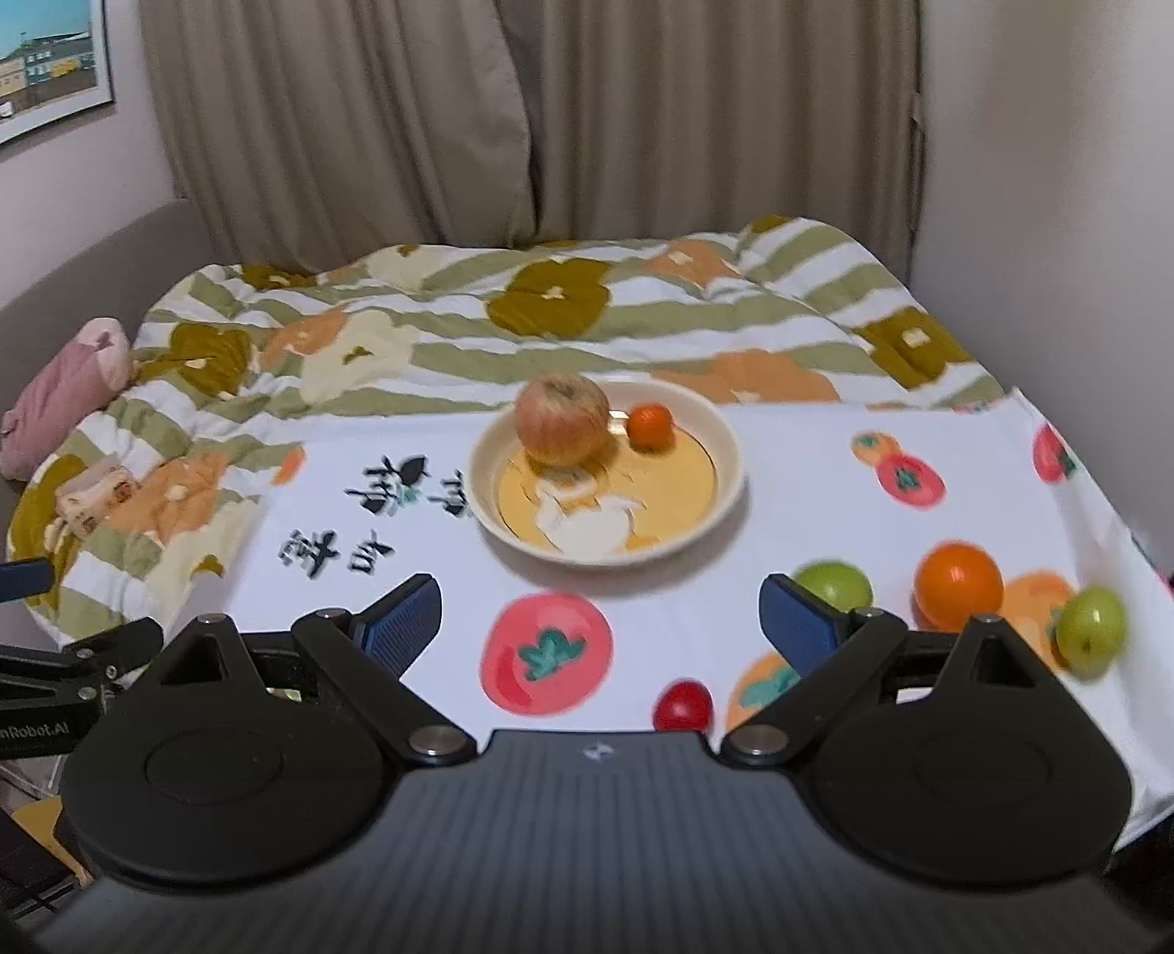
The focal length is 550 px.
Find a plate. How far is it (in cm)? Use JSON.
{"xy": [609, 511], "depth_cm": 37.5}
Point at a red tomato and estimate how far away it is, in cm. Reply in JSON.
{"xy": [548, 650], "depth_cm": 30.0}
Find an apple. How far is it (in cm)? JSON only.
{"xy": [833, 581], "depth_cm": 26.2}
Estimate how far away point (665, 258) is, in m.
1.14
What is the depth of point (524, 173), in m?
1.13
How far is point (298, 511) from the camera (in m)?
0.40
